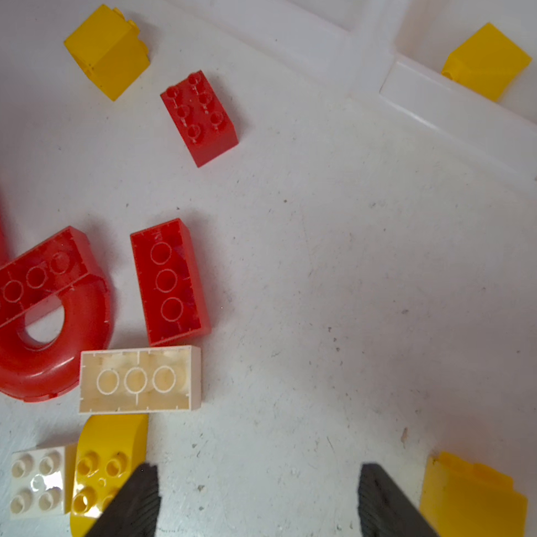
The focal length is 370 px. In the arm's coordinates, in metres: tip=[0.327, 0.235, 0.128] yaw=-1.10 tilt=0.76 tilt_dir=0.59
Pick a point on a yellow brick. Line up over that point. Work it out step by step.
Yellow brick: at (485, 63)
Where the gripper would land: (280, 436)
Offset right in the picture ≈ 0.117 m
Offset up in the picture ≈ 0.184 m
Picture right, in the arm's axes = (cos(yaw), sin(yaw)) = (cos(-1.10), sin(-1.10)) = (0.454, -0.891)
Picture up, in the arm's axes = (-sin(yaw), cos(yaw)) = (0.891, 0.454)
Move = offset right · picture right + offset up · picture up = 0.117 · (0.454, -0.891) + 0.184 · (0.891, 0.454) = (0.217, -0.021) m
Goal = tip + move = (0.327, 0.235) + (0.217, -0.021) = (0.544, 0.214) m
Distance to move = √(0.217² + (-0.021)²) = 0.218 m
Lined up before moving (within 0.02 m)? 0.218 ≥ 0.02, so no
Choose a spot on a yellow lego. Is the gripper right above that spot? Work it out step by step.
Yellow lego: at (105, 47)
Where the gripper would land: (280, 436)
Offset right in the picture ≈ -0.113 m
Offset up in the picture ≈ 0.228 m
Picture right, in the arm's axes = (cos(yaw), sin(yaw)) = (cos(-1.10), sin(-1.10)) = (0.454, -0.891)
Picture up, in the arm's axes = (-sin(yaw), cos(yaw)) = (0.891, 0.454)
Move = offset right · picture right + offset up · picture up = -0.113 · (0.454, -0.891) + 0.228 · (0.891, 0.454) = (0.152, 0.204) m
Goal = tip + move = (0.327, 0.235) + (0.152, 0.204) = (0.479, 0.439) m
Distance to move = √(0.152² + 0.204²) = 0.254 m
Lined up (within 0.02 m)? 0.254 ≥ 0.02, so no
